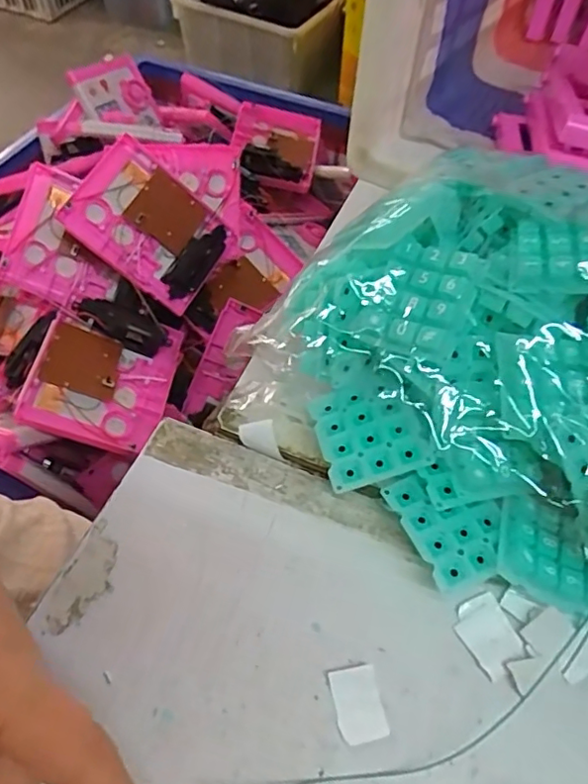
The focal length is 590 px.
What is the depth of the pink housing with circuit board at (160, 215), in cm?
64.8
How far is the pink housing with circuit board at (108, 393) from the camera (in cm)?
60.9
